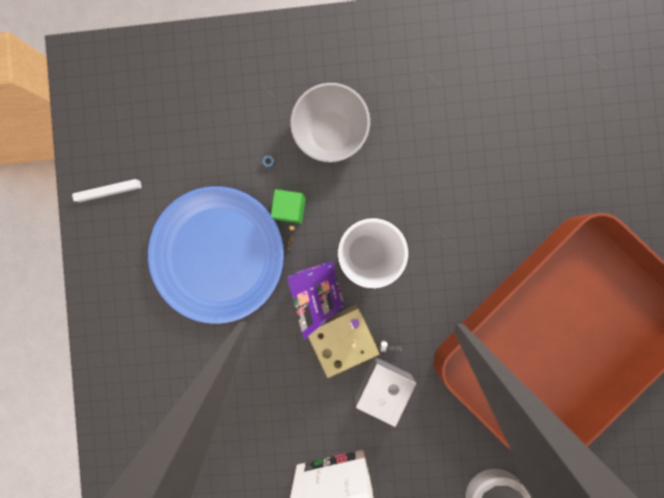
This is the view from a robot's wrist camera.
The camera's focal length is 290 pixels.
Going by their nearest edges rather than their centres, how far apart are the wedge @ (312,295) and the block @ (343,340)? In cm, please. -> approx. 0.5 centimetres
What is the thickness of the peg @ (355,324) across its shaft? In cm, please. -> approx. 1.3 centimetres
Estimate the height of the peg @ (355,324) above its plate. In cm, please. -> approx. 0.7 centimetres
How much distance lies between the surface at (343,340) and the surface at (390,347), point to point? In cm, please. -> approx. 7.7 centimetres
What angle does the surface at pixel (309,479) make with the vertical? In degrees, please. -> approx. 0°
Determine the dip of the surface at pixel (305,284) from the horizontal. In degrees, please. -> approx. 70°
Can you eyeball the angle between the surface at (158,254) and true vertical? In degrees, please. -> approx. 65°
